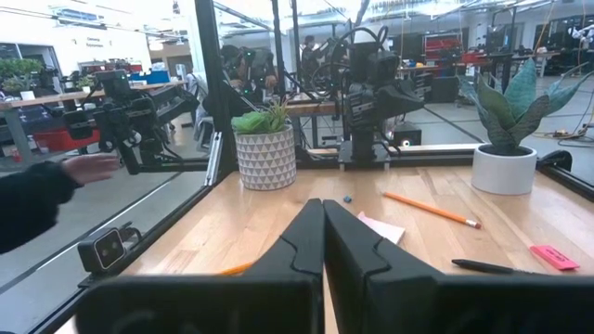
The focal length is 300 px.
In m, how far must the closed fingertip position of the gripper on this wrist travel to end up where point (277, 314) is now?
0.075

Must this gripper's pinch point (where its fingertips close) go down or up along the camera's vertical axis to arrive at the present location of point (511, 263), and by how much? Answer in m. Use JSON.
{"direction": "down", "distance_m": 0.103}

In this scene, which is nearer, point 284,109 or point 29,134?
point 284,109

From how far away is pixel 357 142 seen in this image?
2.418 feet

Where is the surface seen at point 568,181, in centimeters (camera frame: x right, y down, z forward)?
(50.4, 2.9, 55.3)

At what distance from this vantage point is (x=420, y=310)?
0.140ft

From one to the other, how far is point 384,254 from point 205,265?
0.399m

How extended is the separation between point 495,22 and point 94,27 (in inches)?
242.05

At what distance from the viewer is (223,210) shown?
0.587 m

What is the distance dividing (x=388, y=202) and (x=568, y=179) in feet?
1.108

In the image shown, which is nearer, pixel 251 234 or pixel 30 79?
pixel 251 234

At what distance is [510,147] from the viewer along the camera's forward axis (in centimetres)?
54.9

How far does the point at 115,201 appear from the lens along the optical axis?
3034 millimetres

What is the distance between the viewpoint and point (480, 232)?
1.443 ft

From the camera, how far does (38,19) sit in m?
4.262

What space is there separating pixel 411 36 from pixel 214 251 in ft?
16.310

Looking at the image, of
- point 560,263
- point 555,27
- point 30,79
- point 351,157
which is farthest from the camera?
point 555,27

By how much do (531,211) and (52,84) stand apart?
435.9 cm

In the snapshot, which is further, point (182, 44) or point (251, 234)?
point (182, 44)

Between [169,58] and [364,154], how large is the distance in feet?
15.610

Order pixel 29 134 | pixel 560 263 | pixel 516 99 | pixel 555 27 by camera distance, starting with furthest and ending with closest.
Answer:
pixel 555 27, pixel 29 134, pixel 516 99, pixel 560 263

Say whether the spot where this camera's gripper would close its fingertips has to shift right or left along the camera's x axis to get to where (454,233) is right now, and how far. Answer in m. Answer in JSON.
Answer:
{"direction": "right", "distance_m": 0.223}

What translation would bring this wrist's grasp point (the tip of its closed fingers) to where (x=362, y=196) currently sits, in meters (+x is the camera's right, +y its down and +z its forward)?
(0.120, 0.041, 0.485)

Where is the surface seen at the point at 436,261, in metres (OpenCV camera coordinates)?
(0.181, 0.123, 0.386)

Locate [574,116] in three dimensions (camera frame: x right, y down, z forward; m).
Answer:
(3.833, -0.679, 4.123)

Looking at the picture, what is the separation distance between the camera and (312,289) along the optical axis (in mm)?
35

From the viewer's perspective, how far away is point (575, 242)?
0.397m
